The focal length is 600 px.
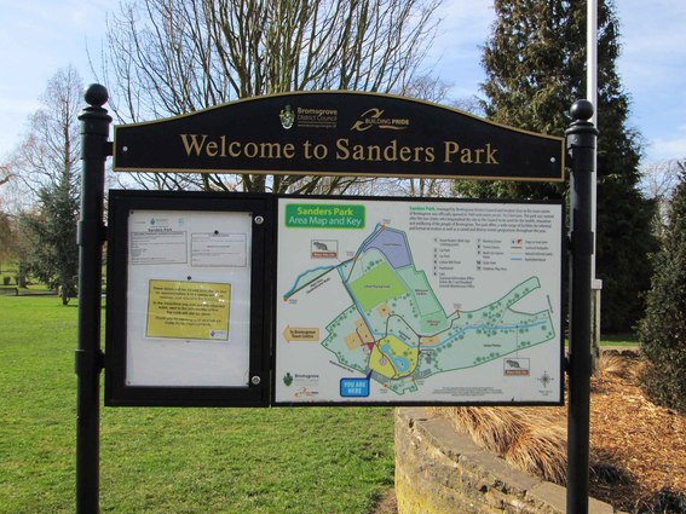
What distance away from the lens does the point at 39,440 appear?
257 inches

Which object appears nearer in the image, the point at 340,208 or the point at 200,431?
the point at 340,208

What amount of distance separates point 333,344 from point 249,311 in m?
0.41

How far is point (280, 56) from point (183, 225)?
31.1 ft

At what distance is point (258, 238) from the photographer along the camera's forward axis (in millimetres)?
2770

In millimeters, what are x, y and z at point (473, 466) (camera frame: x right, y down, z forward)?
(765, 1225, 3510)

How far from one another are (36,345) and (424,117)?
14495 millimetres

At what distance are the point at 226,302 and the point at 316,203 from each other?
0.61 m

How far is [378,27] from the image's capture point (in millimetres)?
12026

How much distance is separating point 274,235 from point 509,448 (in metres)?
2.19

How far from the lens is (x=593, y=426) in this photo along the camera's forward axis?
469 cm

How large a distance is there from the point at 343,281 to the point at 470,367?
72 cm

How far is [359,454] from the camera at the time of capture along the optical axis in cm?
608

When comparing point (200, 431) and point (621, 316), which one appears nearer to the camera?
point (200, 431)

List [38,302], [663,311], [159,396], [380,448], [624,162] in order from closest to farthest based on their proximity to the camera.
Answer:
[159,396], [663,311], [380,448], [624,162], [38,302]

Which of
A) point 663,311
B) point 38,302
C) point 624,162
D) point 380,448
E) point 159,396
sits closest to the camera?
point 159,396

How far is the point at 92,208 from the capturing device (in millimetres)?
2718

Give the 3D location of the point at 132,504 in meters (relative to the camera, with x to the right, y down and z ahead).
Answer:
(-1.61, 1.90, 4.66)

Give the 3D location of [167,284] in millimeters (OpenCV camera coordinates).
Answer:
(-790, 126, 2742)

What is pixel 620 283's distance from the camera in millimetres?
15210

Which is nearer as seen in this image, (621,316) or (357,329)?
(357,329)

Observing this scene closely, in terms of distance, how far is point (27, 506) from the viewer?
15.2 ft

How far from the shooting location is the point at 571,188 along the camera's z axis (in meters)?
2.92
